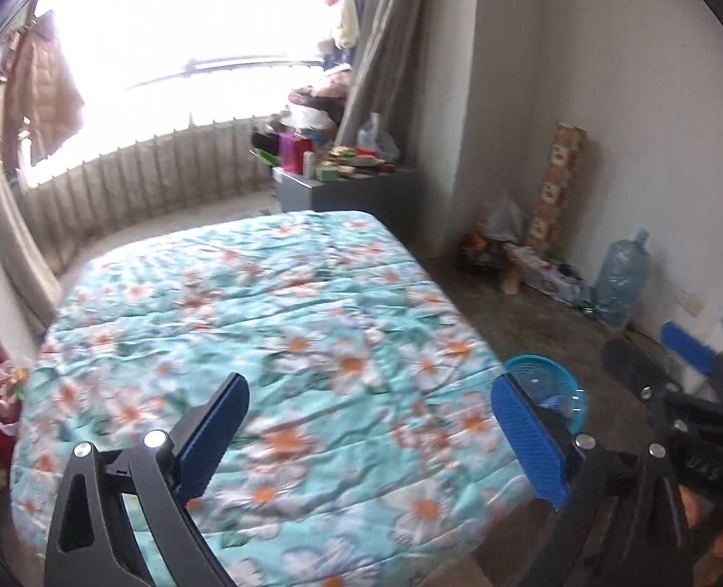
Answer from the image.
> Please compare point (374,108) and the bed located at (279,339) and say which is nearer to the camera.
The bed located at (279,339)
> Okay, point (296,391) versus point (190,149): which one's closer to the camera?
Point (296,391)
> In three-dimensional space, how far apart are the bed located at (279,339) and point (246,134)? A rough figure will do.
218 cm
